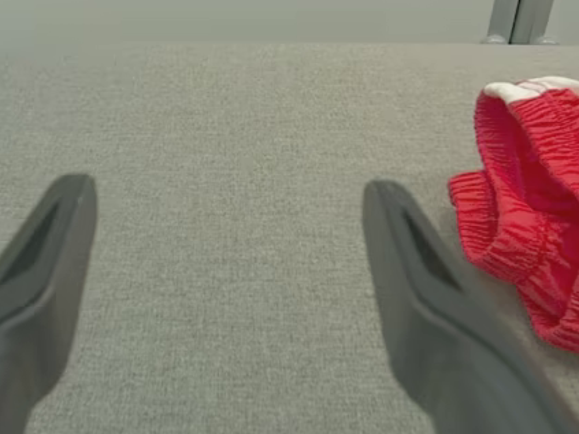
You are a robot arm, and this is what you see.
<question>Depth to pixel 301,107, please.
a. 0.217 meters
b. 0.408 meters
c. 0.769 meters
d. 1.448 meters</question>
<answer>b.</answer>
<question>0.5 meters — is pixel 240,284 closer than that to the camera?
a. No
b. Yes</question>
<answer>b.</answer>
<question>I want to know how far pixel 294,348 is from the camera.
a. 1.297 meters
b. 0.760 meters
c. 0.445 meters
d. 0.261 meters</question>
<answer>d.</answer>
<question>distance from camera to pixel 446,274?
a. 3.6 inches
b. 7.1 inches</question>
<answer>a.</answer>
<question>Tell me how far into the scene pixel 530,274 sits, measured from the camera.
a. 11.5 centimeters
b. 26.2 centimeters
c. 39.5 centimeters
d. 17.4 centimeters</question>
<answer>b.</answer>
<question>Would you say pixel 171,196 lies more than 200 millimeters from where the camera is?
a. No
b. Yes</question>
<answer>b.</answer>
